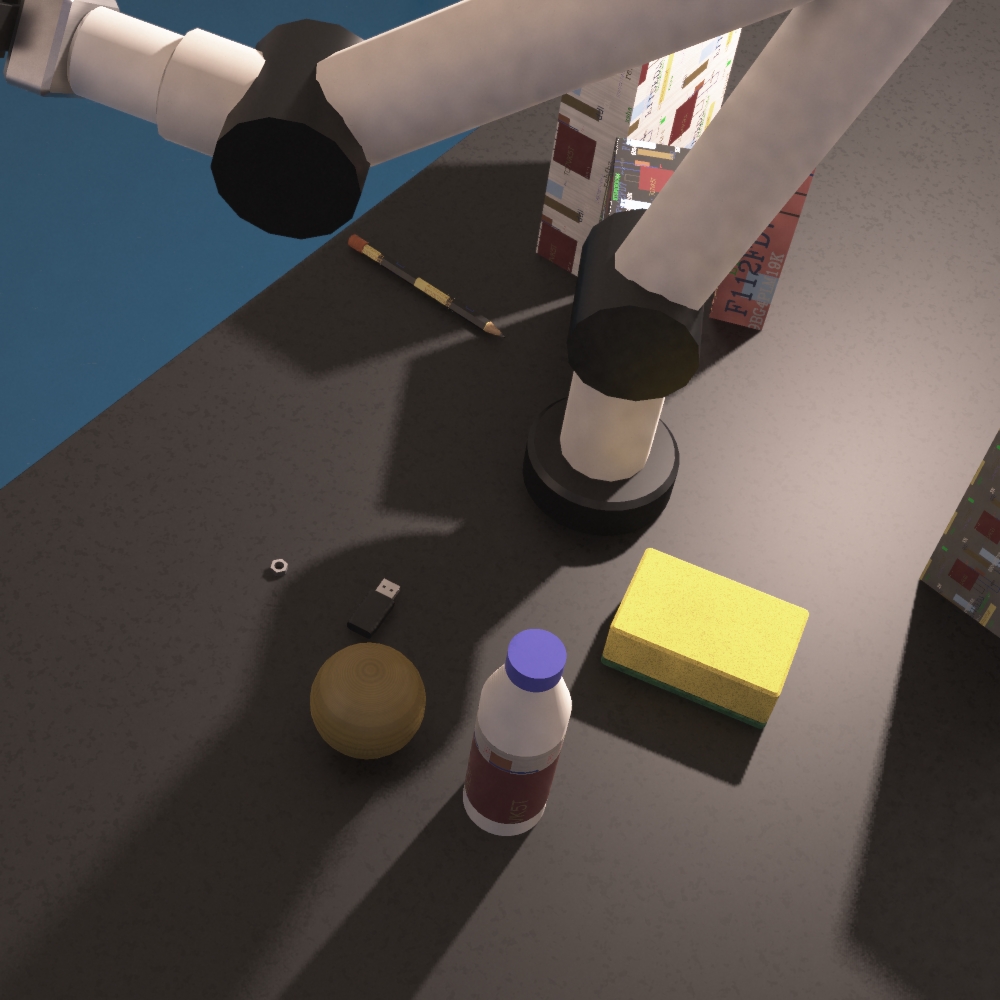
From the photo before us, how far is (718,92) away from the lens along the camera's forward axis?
1192mm

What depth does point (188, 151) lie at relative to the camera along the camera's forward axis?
7.414ft

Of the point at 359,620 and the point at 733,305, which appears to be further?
the point at 733,305

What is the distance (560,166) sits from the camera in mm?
1139

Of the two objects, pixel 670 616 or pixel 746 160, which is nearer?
pixel 746 160

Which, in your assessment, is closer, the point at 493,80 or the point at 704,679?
the point at 493,80

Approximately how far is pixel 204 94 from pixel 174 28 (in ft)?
5.721

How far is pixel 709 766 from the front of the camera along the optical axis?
0.946 metres

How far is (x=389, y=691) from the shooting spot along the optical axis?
88.2cm

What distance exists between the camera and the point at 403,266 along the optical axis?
1.174 meters

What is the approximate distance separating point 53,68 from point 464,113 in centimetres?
21.5

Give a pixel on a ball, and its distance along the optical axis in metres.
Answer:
(367, 701), 0.878 metres

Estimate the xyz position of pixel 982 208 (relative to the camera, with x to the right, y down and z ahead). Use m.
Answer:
(0.398, -0.241, 1.303)

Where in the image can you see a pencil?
(423,285)

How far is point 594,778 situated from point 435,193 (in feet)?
1.711

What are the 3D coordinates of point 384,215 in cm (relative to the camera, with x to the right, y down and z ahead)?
(-8.9, -22.0, 122.0)

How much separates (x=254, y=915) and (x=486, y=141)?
68.5cm

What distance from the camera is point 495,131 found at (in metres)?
1.298

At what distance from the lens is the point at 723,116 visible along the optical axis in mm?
830
